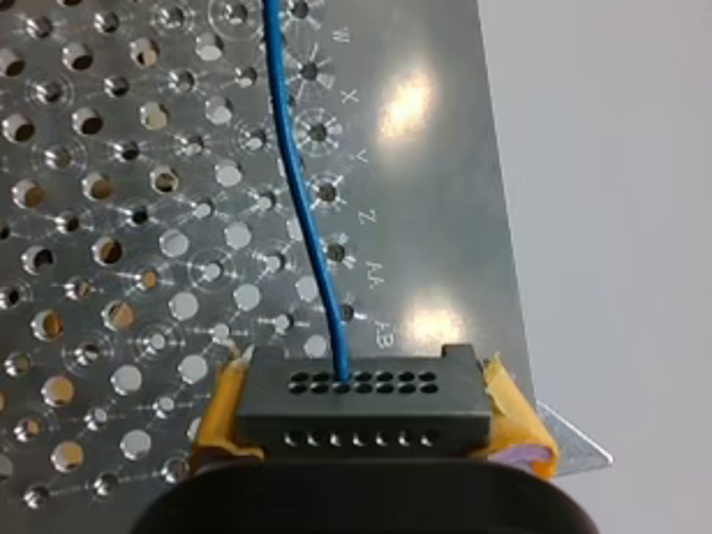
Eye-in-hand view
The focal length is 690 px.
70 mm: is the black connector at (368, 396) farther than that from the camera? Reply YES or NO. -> YES.
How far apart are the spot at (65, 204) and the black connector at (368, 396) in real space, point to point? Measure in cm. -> 14.2 cm.
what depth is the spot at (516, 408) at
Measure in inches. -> 4.6 in.
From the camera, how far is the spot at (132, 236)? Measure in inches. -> 8.5 in.
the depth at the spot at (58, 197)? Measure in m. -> 0.213 m.
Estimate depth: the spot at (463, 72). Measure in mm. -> 241 mm.
